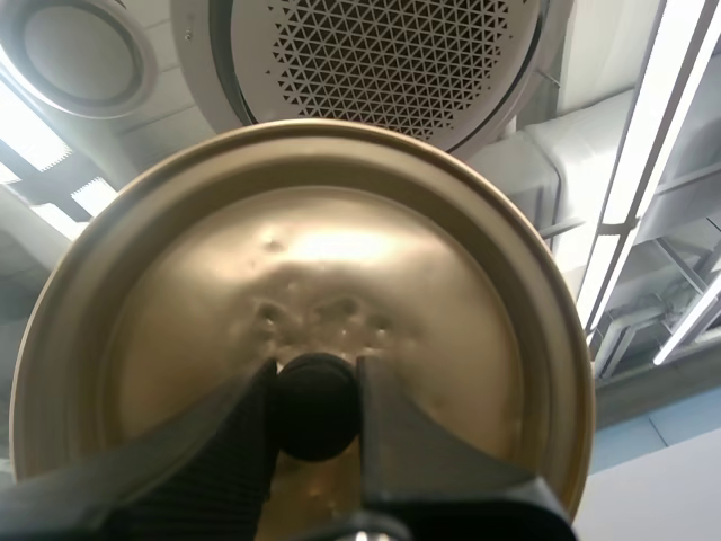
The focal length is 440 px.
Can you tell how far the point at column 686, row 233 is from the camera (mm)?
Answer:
Looks like 2890 mm.
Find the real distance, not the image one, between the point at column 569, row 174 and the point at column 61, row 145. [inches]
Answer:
About 64.6 in.
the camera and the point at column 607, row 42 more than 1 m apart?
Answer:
yes
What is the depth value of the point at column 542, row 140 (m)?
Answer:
Looks like 1.819 m.
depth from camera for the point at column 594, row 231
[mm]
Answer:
Depth: 2001 mm.
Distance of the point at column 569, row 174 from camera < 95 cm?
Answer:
no
